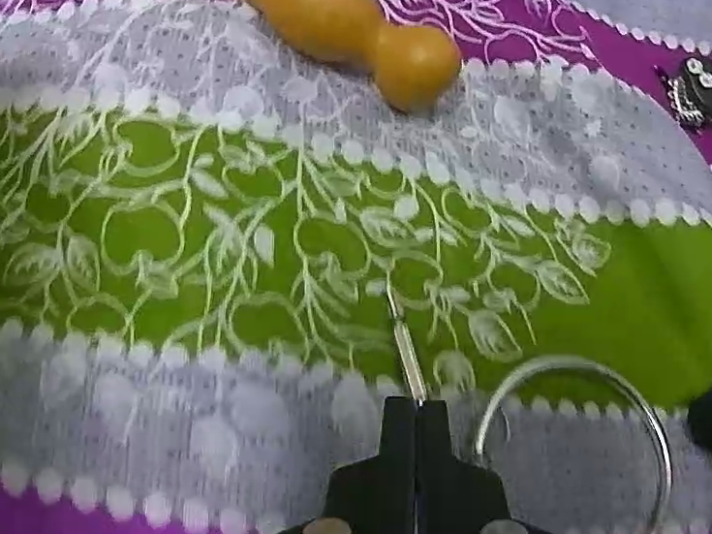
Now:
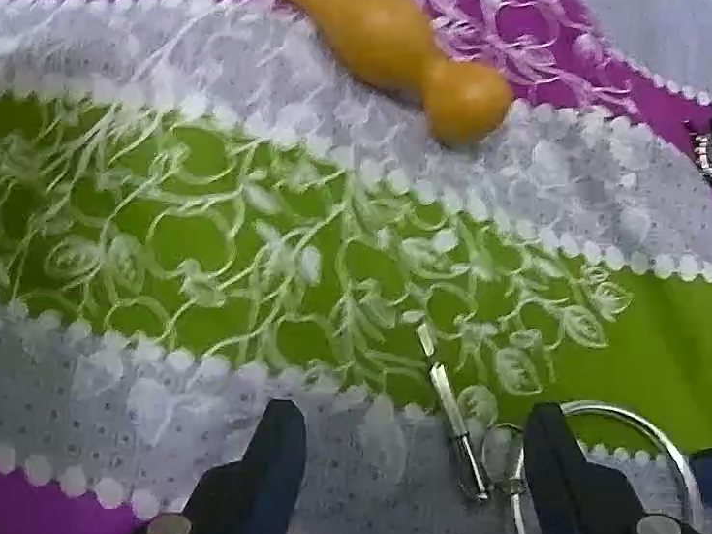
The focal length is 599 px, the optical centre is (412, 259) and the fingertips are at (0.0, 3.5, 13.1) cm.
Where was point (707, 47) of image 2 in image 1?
out of view
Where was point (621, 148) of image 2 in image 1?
[583, 96]
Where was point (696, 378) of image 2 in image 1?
[688, 326]
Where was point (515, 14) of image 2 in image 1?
out of view
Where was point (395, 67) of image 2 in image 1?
[339, 39]
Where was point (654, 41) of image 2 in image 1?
out of view
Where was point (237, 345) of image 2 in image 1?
[195, 332]
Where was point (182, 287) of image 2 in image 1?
[137, 280]
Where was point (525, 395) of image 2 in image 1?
[503, 358]
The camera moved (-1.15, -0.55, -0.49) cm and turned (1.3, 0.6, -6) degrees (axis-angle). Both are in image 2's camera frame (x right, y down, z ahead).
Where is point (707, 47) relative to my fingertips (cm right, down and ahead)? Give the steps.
Match in image 1: out of view, so can't triangulate
Estimated depth ≈ 25.0 cm
Right of the camera ≈ 14.2 cm
Down from the camera ≈ -10.2 cm
Offset = (right, down, depth) − fingertips = (14.2, -10.2, 25.0) − (0.0, 3.5, 13.1) = (14.2, -13.7, 11.9) cm
Would closing now pinch that exact spot? no
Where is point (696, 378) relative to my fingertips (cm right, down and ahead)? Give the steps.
Match in image 1: (688, 326)
Lens distortion: too large to triangulate
Estimated depth ≈ 18.2 cm
Right of the camera ≈ 9.5 cm
Down from the camera ≈ 4.0 cm
Offset = (right, down, depth) − fingertips = (9.5, 4.0, 18.2) − (0.0, 3.5, 13.1) = (9.5, 0.5, 5.1) cm
Would closing now pinch that exact spot? no
